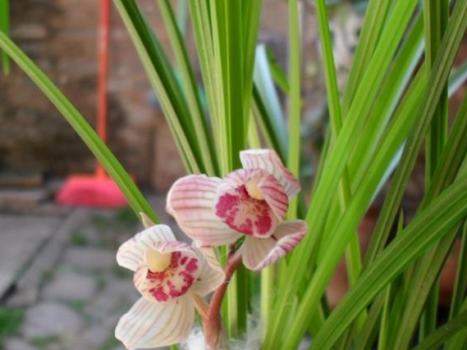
Question: How far is the pink striped petal @ <156, 323> from where the picture was taken?
Answer: 37.1 centimeters

Question: How far is the brown plant stem @ <217, 302> from where the picture was taken?
Answer: 37.7 centimeters

Question: How far is the orchid flower @ <241, 208> from where the picture was taken?
Answer: 35.4 centimeters

Question: What is the true 3D distance from the brown plant stem @ <217, 302> to the orchid flower @ <241, 208>?
Answer: 3.9 centimeters

Question: I'm curious how wide the pink striped petal @ <156, 323> is.
Answer: 1.6 centimeters

Question: Tell me the width of the orchid flower @ <241, 208> in the real world.
Answer: 4.2 centimeters

